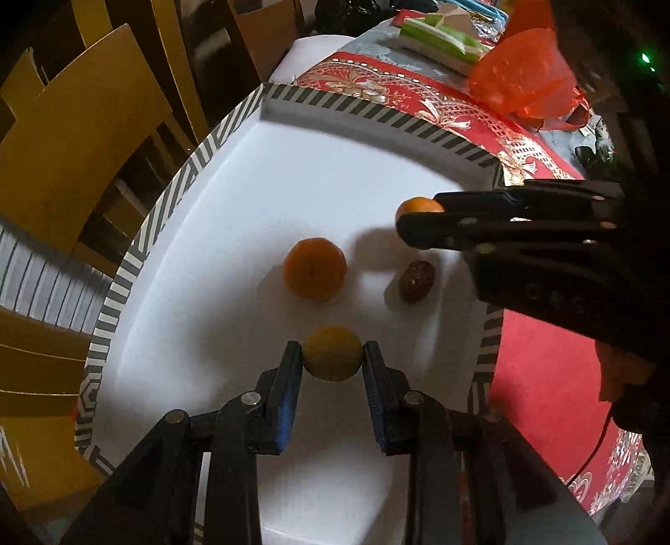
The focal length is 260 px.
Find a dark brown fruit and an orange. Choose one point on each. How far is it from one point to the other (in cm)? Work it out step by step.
Dark brown fruit: at (417, 281), depth ≈ 14.9 cm
Orange: at (315, 266), depth ≈ 13.1 cm
Offset across the image ≈ 6.1 cm
Depth offset = 14.9 - 13.1 = 1.8 cm
Distance = √(offset across the image² + depth offset²) = √(6.1² + 1.8²) = 6.4 cm
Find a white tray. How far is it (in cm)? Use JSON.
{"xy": [313, 163], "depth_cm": 18.8}
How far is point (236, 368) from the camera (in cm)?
13.8
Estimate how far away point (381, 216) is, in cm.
17.7
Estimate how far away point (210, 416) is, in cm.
7.0
